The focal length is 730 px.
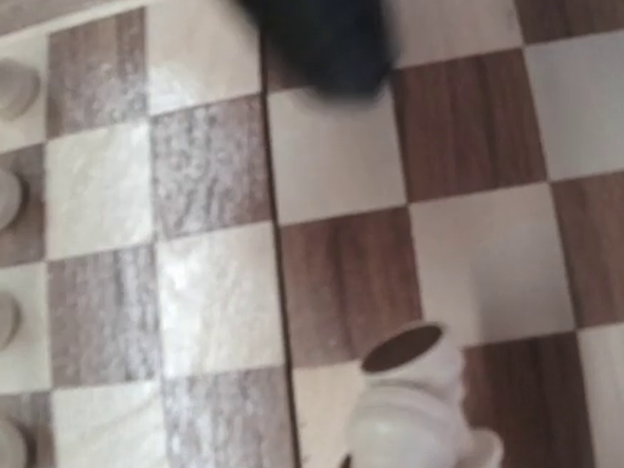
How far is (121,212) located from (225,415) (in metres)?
0.053

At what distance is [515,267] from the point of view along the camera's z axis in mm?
144

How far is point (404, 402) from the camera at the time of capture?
104 millimetres

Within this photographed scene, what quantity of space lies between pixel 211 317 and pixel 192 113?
0.048 metres

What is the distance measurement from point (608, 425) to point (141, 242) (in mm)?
108

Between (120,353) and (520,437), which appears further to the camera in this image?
(120,353)

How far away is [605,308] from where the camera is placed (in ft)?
0.452

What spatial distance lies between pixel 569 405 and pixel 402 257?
0.147ft

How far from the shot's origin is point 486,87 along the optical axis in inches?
6.01

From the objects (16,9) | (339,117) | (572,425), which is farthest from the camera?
(16,9)

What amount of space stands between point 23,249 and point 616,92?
0.143 meters

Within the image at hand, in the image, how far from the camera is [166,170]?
6.64 inches

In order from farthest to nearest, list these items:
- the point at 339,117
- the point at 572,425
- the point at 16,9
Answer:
the point at 16,9 → the point at 339,117 → the point at 572,425

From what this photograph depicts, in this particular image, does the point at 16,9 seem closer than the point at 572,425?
No

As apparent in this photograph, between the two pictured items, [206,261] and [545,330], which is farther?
[206,261]

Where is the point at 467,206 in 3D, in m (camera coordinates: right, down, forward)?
(0.032, -0.006, 0.149)

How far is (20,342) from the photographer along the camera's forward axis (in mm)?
172

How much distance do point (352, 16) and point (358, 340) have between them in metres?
0.090

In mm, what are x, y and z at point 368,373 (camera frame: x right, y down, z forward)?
(8, 21, 111)

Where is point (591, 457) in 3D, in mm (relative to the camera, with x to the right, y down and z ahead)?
(54, 43, 133)

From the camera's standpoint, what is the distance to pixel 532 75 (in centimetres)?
15.0

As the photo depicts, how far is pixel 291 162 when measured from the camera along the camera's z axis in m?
0.161

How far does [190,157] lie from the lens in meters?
0.167
